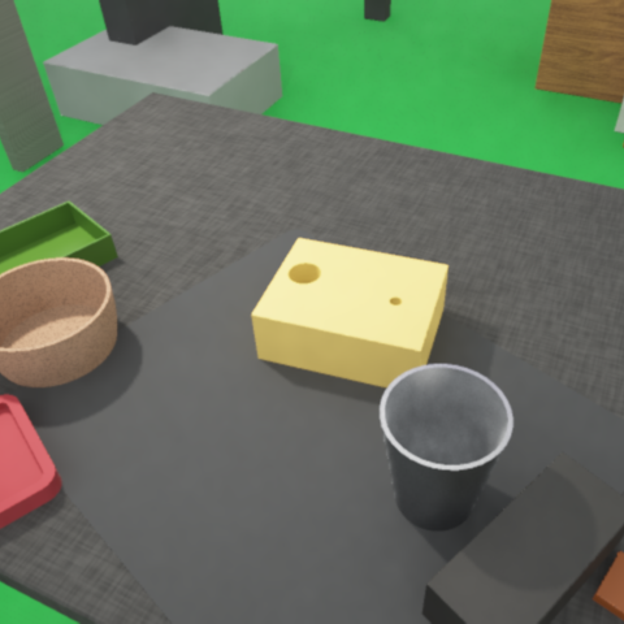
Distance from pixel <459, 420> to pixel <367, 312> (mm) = 131
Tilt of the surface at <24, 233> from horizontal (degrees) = 90
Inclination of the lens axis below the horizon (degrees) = 43
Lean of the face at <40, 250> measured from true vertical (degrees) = 90
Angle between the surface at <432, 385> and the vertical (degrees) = 8
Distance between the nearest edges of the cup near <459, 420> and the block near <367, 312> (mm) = 59
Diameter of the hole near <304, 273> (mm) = 31
